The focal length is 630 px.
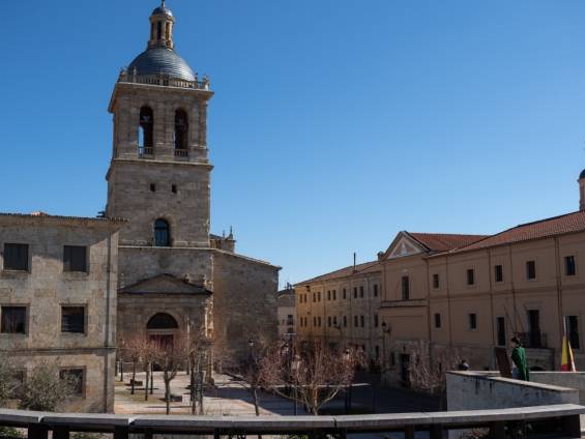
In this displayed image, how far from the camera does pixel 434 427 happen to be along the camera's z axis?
9.16 m

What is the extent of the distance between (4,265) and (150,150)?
2307cm

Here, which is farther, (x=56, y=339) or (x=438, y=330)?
(x=438, y=330)

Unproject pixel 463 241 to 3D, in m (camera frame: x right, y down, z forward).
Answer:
(12.46, 1.62, 46.37)

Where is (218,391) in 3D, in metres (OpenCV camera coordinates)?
(-4.39, 10.29, 37.89)

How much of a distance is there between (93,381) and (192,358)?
24.1 ft

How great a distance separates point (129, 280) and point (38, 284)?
18900 mm

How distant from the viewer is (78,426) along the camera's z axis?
358 inches

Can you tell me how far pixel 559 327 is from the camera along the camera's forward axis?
1212 inches

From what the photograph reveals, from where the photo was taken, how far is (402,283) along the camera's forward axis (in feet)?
151

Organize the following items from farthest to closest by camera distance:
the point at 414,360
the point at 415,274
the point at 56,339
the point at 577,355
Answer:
the point at 415,274 → the point at 414,360 → the point at 577,355 → the point at 56,339

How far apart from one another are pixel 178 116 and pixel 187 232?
8996mm

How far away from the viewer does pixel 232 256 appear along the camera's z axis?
47.5 meters

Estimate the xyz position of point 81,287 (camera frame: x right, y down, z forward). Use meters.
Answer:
(-8.40, 2.70, 25.20)

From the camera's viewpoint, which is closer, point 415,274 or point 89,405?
point 89,405

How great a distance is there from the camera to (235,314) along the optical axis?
46492mm

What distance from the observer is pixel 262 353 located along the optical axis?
42.2 m

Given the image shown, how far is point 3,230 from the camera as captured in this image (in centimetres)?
2428

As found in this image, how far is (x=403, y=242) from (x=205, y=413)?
75.8 ft

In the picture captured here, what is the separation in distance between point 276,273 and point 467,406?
34.1 m

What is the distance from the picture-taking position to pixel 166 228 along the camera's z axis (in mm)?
45891

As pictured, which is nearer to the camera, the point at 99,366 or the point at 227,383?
the point at 99,366

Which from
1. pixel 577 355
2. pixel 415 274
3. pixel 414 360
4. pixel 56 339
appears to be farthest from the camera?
pixel 415 274
